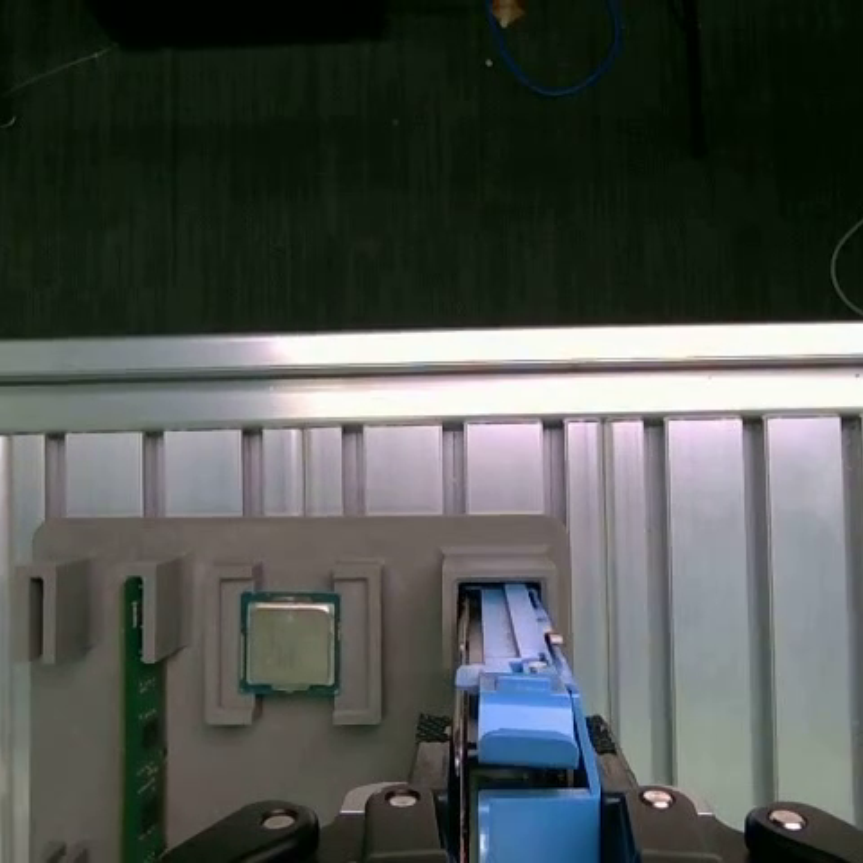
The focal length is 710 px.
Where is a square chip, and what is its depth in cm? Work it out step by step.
Location: (288, 630)
Endpoints: (288, 690), (291, 593)
Size in pixels = √((291 − 288)² + (690 − 593)²) = 97 px
Physical size ≈ 3.5 cm
Distance from the camera = focal length × physical size / size in pixels = 710 × 3.5 / 97 = 25.6 cm
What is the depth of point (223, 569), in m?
0.264
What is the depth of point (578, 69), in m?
1.105
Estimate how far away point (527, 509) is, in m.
0.280
